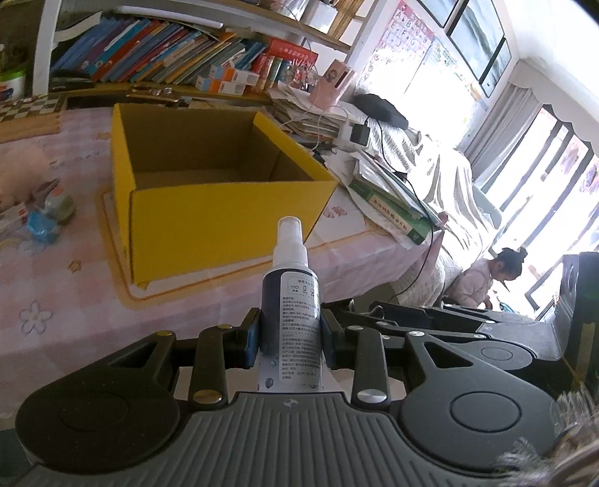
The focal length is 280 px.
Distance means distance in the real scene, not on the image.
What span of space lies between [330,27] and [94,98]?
74.2cm

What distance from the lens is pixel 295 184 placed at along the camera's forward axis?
0.949 feet

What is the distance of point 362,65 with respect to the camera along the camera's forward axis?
122.5cm

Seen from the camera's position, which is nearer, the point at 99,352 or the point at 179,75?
the point at 99,352

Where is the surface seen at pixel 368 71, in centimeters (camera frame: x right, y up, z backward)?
(43.3, 97.5, -127.1)

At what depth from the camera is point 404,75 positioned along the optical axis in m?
1.418

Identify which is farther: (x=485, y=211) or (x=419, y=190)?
(x=485, y=211)

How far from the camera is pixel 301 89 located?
84.7 centimetres

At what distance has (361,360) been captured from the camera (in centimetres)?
7.7

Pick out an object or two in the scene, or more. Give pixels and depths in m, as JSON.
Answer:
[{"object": "pink checked tablecloth", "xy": [56, 300], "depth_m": 0.202}, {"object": "open yellow cardboard box", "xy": [221, 210], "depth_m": 0.255}, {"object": "spray bottle", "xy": [291, 300], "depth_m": 0.136}, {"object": "green book", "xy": [393, 217], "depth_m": 0.576}]

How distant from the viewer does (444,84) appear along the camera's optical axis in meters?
1.688

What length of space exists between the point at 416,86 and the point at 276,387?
2061mm

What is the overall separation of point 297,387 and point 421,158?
6.423 feet

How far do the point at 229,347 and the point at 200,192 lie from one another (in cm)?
16.1

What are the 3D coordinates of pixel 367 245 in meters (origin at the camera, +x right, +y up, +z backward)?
(0.137, 0.006, -0.483)

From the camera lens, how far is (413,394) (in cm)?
5.7

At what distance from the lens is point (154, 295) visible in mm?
262

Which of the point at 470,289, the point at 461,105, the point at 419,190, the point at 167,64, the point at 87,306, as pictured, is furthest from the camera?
the point at 461,105
